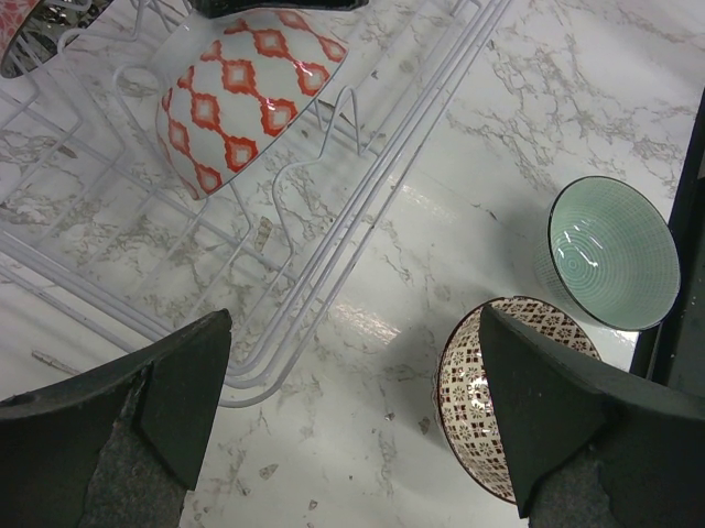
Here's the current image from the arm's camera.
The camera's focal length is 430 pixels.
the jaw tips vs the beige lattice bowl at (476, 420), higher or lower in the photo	higher
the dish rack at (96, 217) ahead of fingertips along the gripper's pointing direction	0.113 meters
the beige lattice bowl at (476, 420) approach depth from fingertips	0.021 meters
